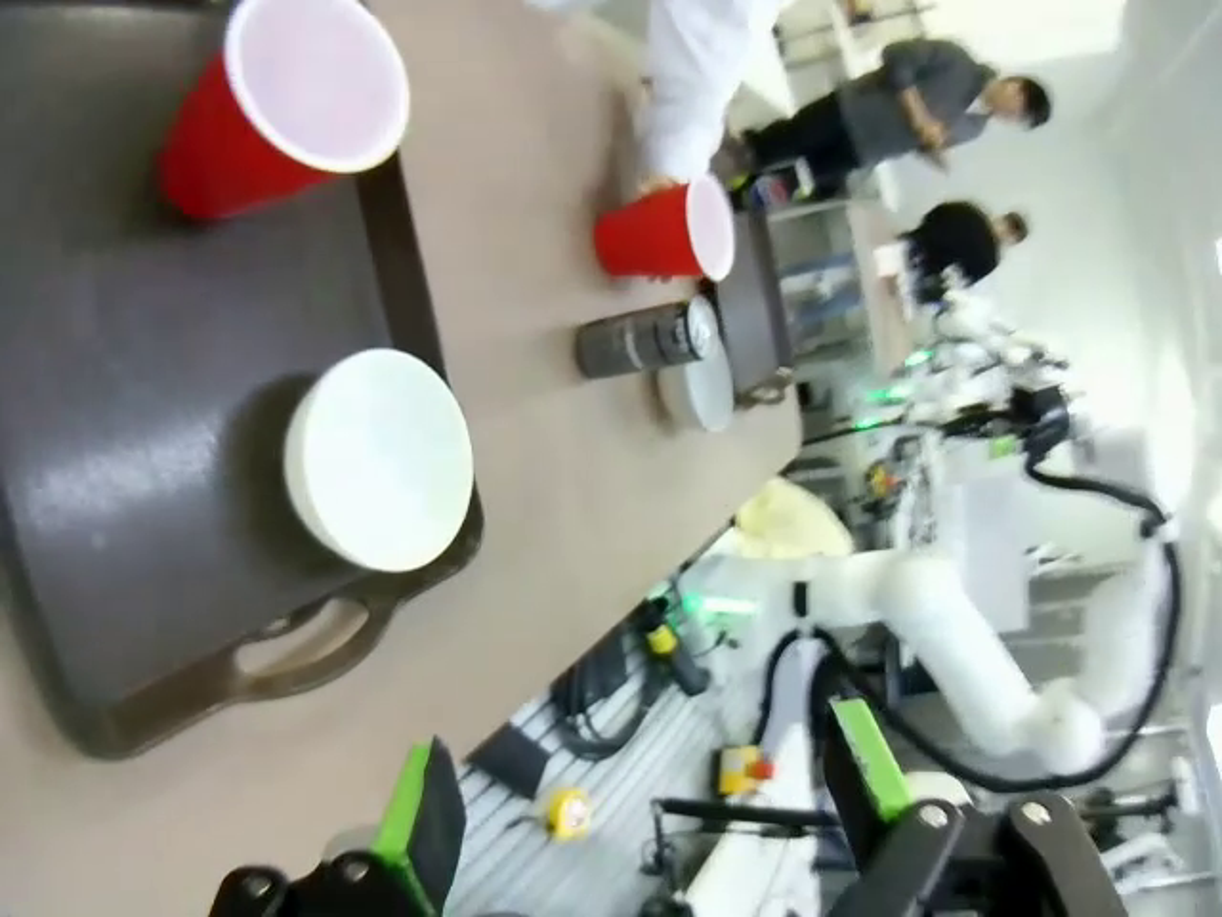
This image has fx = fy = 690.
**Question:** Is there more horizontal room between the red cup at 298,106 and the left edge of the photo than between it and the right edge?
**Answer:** no

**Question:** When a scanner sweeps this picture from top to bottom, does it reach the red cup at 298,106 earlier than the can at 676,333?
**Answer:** yes

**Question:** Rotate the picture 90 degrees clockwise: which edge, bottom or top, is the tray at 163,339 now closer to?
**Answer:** top

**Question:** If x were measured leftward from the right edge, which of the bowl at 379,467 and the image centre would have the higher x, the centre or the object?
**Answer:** the object

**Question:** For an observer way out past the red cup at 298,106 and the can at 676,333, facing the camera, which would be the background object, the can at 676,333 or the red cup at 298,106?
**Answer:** the red cup

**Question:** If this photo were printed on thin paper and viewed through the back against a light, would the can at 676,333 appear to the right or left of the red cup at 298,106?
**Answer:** left

